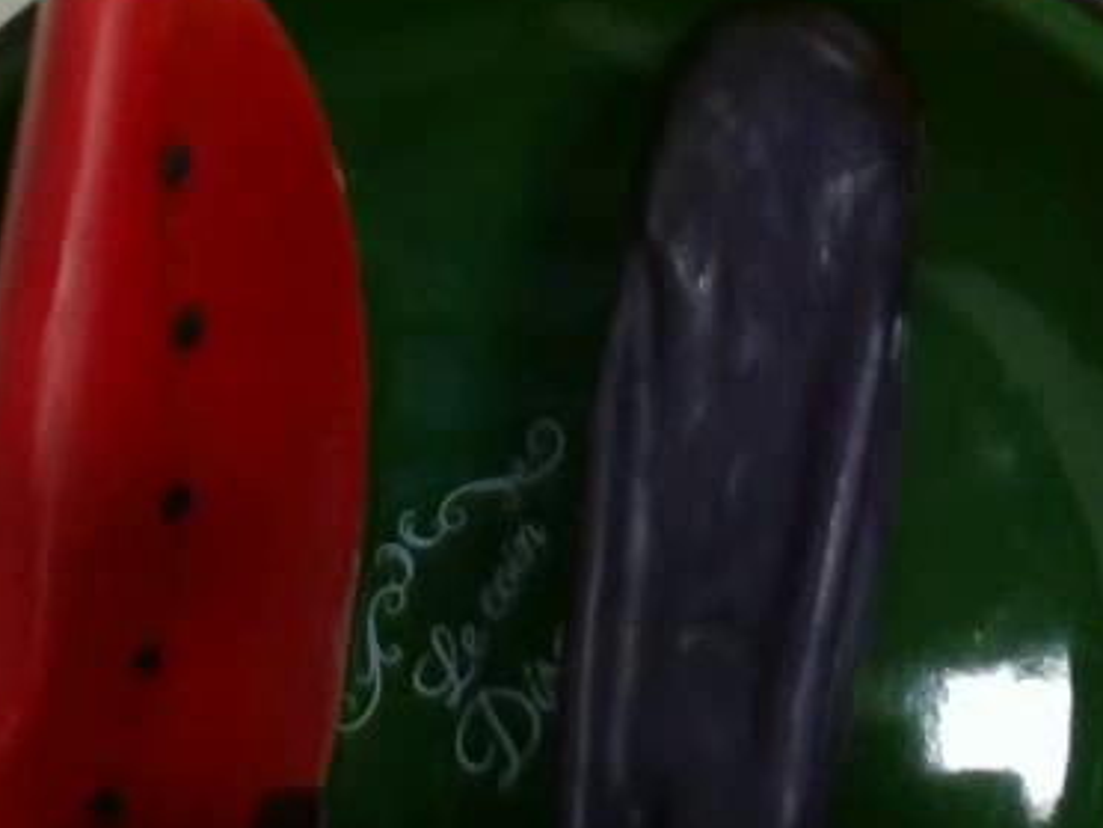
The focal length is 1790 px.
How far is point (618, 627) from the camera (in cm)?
21.8
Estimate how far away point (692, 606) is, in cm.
21.6
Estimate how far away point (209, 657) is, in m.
0.214
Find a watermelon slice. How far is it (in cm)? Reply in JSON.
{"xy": [146, 568], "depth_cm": 20.0}
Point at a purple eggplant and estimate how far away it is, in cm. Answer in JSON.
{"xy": [745, 425], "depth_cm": 21.4}
